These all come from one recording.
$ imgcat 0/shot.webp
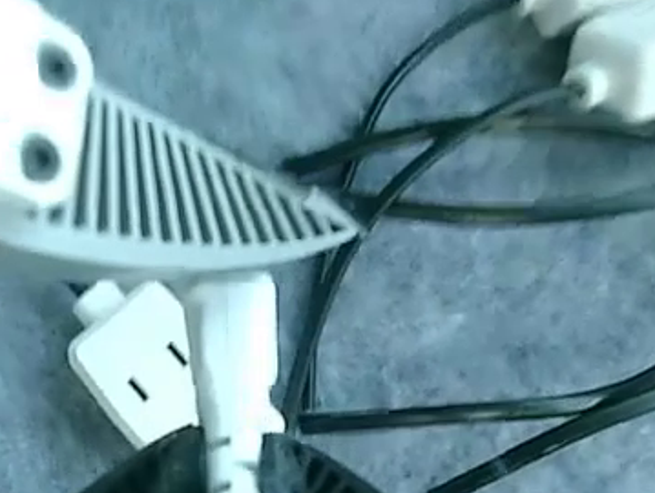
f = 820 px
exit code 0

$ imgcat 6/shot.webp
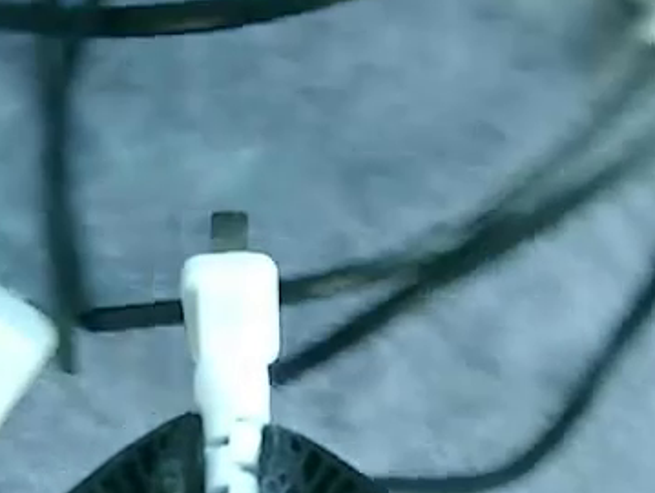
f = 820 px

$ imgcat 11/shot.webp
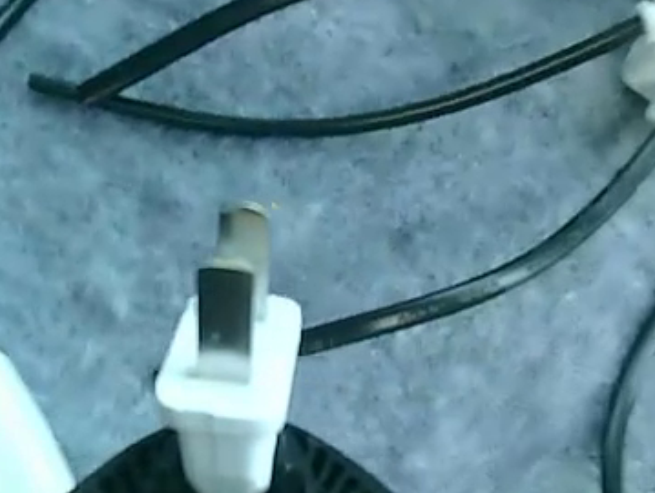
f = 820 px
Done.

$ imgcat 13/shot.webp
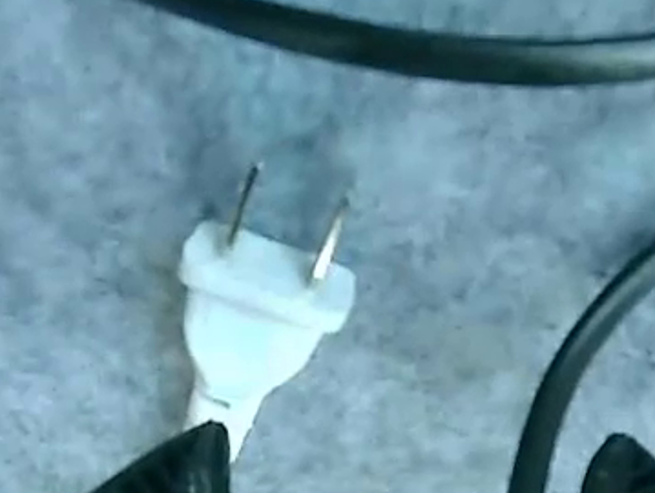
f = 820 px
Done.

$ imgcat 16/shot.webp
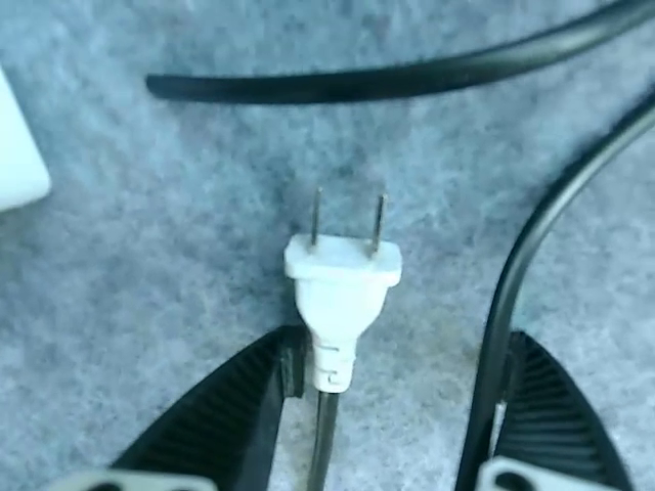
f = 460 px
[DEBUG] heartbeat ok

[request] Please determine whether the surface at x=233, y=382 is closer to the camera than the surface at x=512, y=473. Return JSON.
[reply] {"estimate": false}
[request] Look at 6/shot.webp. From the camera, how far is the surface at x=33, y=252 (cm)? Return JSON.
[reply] {"estimate_cm": 16.0}
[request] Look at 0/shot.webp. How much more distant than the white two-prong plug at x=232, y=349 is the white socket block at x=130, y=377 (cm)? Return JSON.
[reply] {"estimate_cm": 5.7}
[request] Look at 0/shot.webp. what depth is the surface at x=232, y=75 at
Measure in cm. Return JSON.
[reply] {"estimate_cm": 21.6}
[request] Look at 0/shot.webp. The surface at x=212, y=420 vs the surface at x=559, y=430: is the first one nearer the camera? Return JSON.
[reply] {"estimate": true}
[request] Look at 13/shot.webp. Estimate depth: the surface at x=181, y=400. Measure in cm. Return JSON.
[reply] {"estimate_cm": 13.5}
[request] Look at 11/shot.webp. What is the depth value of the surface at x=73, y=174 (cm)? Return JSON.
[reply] {"estimate_cm": 17.1}
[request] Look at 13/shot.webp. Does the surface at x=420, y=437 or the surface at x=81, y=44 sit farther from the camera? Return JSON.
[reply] {"estimate": "surface at x=420, y=437"}
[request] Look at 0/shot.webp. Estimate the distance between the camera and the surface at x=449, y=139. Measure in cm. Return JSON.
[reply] {"estimate_cm": 20.6}
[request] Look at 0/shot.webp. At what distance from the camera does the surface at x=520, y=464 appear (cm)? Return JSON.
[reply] {"estimate_cm": 20.7}
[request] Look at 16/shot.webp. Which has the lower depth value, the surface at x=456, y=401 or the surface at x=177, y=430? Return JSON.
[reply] {"estimate": "surface at x=177, y=430"}
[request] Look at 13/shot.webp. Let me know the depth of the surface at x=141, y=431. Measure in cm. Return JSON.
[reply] {"estimate_cm": 13.8}
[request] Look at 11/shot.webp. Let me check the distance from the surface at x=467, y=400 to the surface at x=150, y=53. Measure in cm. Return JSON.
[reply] {"estimate_cm": 9.7}
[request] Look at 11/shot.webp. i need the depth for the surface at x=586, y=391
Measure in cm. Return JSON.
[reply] {"estimate_cm": 18.1}
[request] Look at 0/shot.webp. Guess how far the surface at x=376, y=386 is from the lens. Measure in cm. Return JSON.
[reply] {"estimate_cm": 20.9}
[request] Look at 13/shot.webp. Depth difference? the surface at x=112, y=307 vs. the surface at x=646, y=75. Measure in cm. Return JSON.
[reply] {"estimate_cm": 2.2}
